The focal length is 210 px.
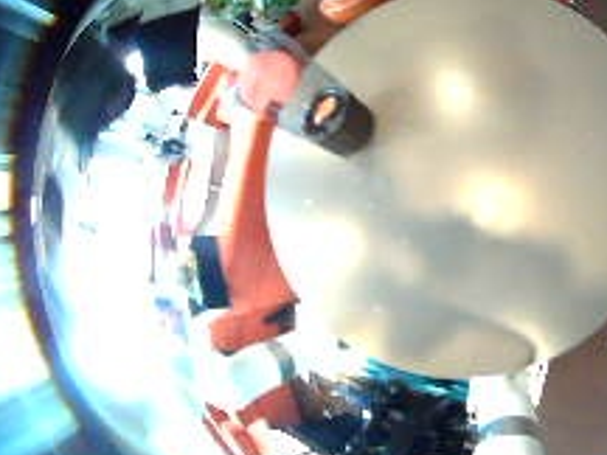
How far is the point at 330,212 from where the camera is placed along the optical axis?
1.426 feet

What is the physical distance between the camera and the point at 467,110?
0.233m

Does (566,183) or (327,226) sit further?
(327,226)

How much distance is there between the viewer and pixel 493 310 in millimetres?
200

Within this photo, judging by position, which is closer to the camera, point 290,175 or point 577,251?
point 577,251

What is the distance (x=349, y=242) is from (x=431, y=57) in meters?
0.408

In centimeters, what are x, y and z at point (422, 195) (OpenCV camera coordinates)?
(18.1, -5.0, 29.0)

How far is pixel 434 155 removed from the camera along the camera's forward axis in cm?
27.7

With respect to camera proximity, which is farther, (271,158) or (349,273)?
(271,158)

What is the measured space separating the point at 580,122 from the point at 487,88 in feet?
0.555

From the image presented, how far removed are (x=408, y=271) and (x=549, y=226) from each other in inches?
8.90

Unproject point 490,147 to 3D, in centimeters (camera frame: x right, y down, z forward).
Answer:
(26.0, -12.0, 20.7)

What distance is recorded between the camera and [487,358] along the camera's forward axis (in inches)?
7.90

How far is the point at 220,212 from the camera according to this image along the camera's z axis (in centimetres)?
118.6

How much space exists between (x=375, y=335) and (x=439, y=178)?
297 millimetres

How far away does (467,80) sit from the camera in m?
0.230

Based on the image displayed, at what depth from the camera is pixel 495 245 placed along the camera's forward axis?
0.202 metres

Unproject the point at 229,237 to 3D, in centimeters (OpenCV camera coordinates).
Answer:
(-36.2, 4.9, 108.8)

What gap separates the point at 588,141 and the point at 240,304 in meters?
1.455

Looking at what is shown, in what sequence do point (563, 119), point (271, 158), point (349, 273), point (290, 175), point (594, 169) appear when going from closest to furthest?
point (594, 169) < point (563, 119) < point (349, 273) < point (290, 175) < point (271, 158)

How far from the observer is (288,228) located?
0.535 m

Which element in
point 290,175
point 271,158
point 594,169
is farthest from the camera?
point 271,158

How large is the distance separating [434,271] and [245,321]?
148.5 cm
